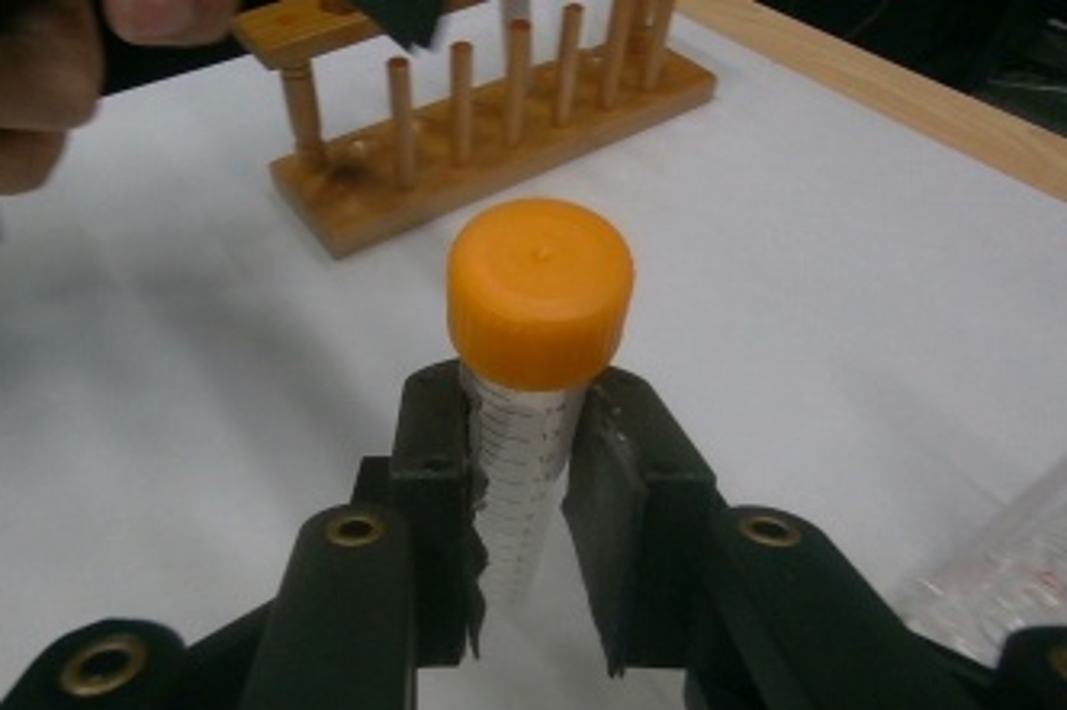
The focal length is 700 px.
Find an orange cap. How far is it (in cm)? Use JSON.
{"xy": [541, 261], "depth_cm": 6.3}
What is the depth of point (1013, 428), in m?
0.250
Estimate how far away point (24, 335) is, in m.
0.291
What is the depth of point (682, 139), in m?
0.370
